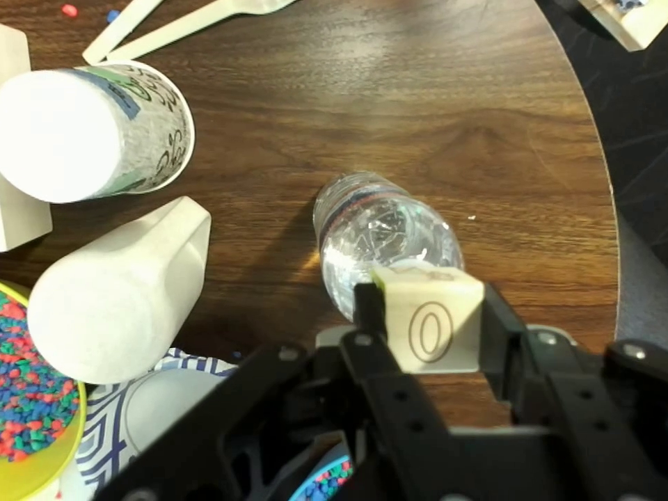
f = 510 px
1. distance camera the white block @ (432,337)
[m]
0.158m
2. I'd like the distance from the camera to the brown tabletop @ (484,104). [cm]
36.6cm
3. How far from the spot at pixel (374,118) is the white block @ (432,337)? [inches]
9.4in
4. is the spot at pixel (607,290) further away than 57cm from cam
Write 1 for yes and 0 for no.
0
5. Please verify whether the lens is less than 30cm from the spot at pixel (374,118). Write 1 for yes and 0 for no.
0
